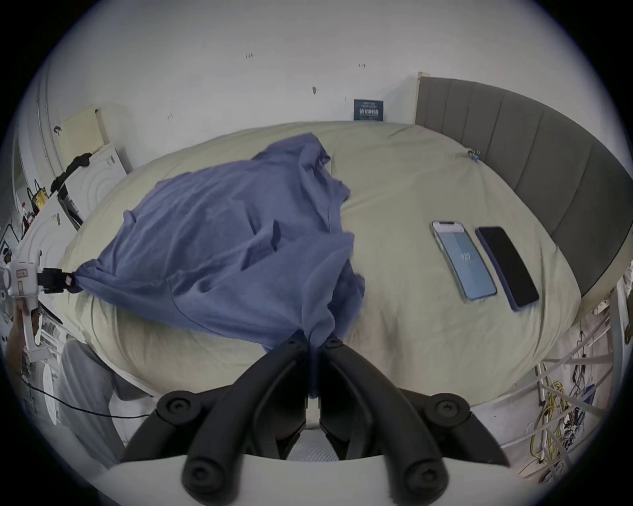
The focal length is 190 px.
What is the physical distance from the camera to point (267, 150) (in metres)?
0.42

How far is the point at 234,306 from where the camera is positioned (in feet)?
0.53

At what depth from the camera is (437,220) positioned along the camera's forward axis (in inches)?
11.01

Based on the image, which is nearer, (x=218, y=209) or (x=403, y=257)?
(x=403, y=257)

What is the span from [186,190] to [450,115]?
3.162ft

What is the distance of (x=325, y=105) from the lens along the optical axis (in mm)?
860

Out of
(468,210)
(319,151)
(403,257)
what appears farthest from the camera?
(319,151)

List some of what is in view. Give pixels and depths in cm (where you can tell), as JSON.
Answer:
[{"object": "sleeve", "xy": [317, 337]}, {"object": "shirt", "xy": [223, 232], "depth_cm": 27.1}, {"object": "grey padded headboard", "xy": [534, 156]}]

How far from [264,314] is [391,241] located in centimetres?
19.8

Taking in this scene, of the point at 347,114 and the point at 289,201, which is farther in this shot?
the point at 347,114

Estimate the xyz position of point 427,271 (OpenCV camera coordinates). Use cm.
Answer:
(14.9, 2.5, 22.2)

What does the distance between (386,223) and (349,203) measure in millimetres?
74

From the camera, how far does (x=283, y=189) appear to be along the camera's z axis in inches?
13.29

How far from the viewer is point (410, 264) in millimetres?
232

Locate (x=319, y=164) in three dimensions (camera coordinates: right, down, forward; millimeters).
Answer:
(6, -190, 374)

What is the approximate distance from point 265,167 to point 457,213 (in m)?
0.43

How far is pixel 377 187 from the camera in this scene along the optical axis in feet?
1.12

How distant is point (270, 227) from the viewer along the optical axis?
25.5 centimetres
